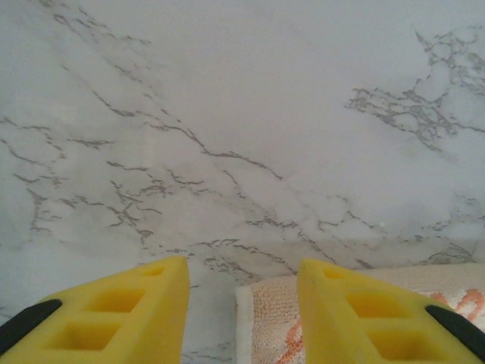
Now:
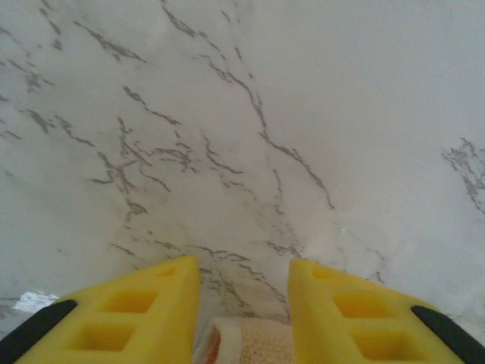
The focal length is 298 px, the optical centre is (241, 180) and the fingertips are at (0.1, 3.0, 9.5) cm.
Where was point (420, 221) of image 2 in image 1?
[358, 159]
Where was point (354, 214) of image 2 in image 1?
[301, 175]
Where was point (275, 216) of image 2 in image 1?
[241, 201]
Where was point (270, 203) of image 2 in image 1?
[233, 193]
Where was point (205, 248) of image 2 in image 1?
[203, 242]
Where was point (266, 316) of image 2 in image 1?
[274, 278]
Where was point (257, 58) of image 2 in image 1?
[177, 109]
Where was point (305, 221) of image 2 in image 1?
[265, 195]
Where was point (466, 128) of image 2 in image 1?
[350, 82]
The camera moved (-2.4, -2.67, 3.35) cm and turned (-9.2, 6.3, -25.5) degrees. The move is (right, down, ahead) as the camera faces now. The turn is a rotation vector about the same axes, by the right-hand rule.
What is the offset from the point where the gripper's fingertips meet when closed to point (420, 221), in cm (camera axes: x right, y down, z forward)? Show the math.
In image 1: (358, 159)
Lens distortion: small
Corrected for the turn = (358, 159) rotated by (9.2, -6.3, 25.5) degrees = (332, 158)
Shift in x = 332 - 420 = -88 px
Pixels from centre = 332 - 241 = 91 px
Depth = (focal length * move right - pixels from centre * move ahead) / shift = (298 * (-2.4) - 91 * 3.35) / (-88) = (-715.2 - 304.85) / (-88) = -1020.05 / (-88) = 11.6 cm
Right of the camera = (x - centre x) * depth / focal length = (420 - 241) * 11.6 / 298 = 7.0 cm
Down from the camera = (y - centre y) * depth / focal length = (221 - 180) * 11.6 / 298 = 1.6 cm
From the fingertips = (right, down, depth) - fingertips = (7.0, 1.6, 11.6) - (0.1, 3.0, 9.5) = (6.9, -1.4, 2.1) cm
Between the fingers? no
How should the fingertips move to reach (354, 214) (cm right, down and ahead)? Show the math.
In image 1: (301, 175)
Lens distortion: small
Corrected for the turn = (301, 175) rotated by (9.2, -6.3, 25.5) degrees = (276, 148)
Shift in x = 276 - 354 = -78 px
Pixels from centre = 276 - 241 = 35 px
Depth = (focal length * move right - pixels from centre * move ahead) / shift = (298 * (-2.4) - 35 * 3.35) / (-78) = (-715.2 - 117.25) / (-78) = -832.45 / (-78) = 10.7 cm
Right of the camera = (x - centre x) * depth / focal length = (354 - 241) * 10.7 / 298 = 4.1 cm
Down from the camera = (y - centre y) * depth / focal length = (214 - 180) * 10.7 / 298 = 1.2 cm
From the fingertips = (right, down, depth) - fingertips = (4.1, 1.2, 10.7) - (0.1, 3.0, 9.5) = (4.0, -1.8, 1.2) cm
Between the fingers? no
